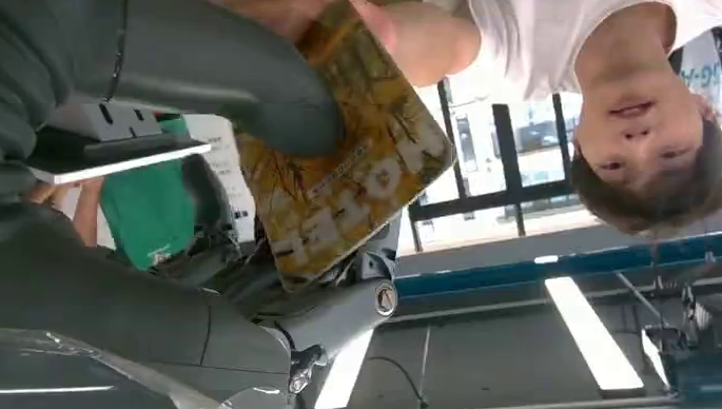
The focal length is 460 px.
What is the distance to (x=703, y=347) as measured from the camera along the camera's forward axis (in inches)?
65.48

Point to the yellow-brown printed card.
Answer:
(348,163)

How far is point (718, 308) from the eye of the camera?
1.66 meters

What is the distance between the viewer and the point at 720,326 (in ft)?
5.37

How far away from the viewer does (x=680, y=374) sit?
167.3 cm
